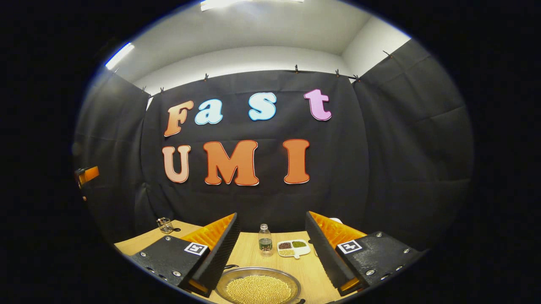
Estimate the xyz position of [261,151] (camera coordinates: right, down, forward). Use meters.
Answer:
(-0.060, -0.028, 0.819)

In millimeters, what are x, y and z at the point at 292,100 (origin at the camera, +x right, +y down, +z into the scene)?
(145, -431, 864)

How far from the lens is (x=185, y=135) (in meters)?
0.814

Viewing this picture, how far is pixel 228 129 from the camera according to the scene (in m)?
0.829

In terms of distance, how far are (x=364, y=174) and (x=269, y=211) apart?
708mm

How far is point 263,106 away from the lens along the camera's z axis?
0.856 meters

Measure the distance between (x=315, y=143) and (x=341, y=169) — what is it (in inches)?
10.52

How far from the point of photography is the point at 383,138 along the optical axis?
26.69 inches

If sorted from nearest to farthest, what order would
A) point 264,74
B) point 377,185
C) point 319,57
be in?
point 377,185 < point 264,74 < point 319,57

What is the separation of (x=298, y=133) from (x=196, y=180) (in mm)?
751

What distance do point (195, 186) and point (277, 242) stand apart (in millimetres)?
643

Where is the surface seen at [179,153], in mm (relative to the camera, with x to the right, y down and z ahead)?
(-637, -15, 790)

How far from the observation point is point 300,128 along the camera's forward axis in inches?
33.13

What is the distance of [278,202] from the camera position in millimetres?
791

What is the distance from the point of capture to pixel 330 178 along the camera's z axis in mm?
803

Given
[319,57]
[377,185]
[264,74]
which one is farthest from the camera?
[319,57]

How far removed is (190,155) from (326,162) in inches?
35.40

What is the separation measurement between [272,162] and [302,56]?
1.437 meters

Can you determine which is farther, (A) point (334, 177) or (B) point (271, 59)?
(B) point (271, 59)

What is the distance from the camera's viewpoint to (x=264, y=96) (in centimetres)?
86.8

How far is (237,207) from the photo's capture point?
30.66 inches

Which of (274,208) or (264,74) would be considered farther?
(264,74)

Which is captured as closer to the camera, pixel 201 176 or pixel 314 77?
pixel 201 176
